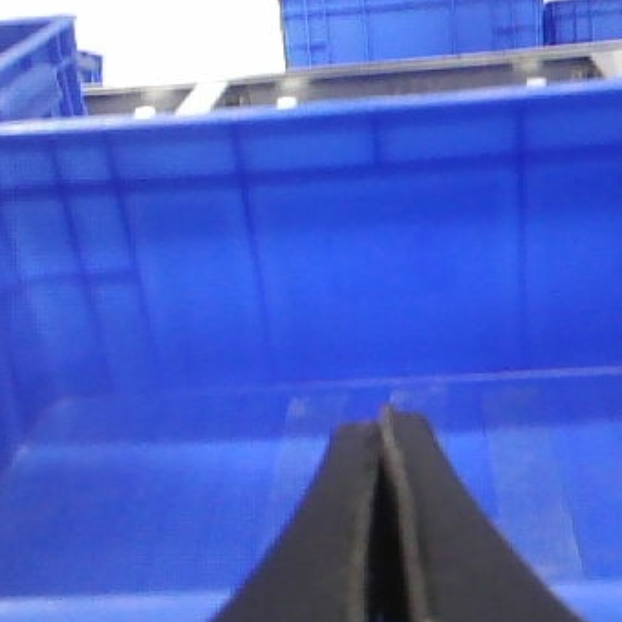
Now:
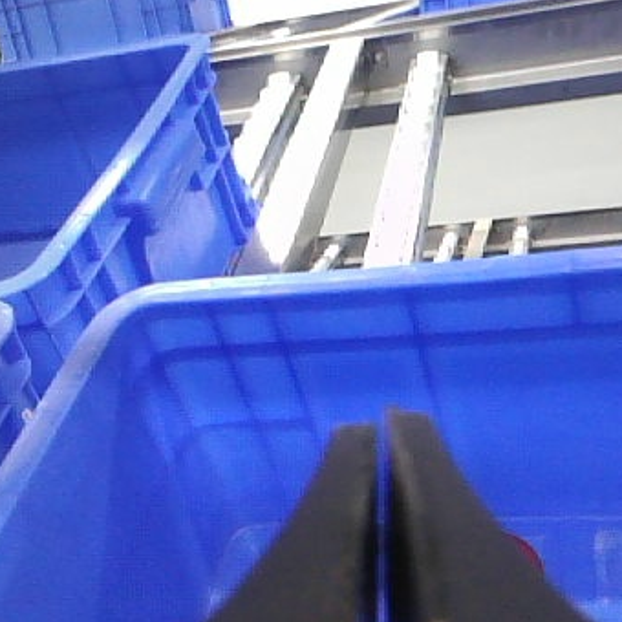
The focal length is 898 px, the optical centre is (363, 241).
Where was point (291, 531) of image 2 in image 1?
on the gripper
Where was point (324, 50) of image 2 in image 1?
[190, 90]
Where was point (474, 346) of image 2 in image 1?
[290, 187]
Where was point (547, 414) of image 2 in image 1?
[353, 262]
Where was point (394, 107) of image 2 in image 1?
hidden
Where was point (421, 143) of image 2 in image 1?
hidden
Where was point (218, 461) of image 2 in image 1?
[43, 320]
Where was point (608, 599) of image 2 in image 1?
hidden
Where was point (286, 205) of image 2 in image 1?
hidden
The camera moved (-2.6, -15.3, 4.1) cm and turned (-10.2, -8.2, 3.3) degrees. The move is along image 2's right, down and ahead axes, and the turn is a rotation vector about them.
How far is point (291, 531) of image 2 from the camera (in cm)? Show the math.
In image 1: it moves with the camera, so can't triangulate
Depth ≈ 8.7 cm
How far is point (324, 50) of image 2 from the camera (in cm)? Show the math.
In image 1: (190, 90)
Lens distortion: small
Without the rotation = (190, 90) rotated by (10.2, 8.2, -3.3) degrees = (303, -70)
Disparity in y = -70 - 50 = -120 px
Pixels from centre = -70 - 241 = -311 px
Depth = (focal length × move down - pixels from centre × move ahead) / disparity = (898 × (-15.3) - (-311) × 4.1) / (-120) = (-13739.4 - (-1275.1)) / (-120) = -12464.3 / (-120) = 103.9 cm
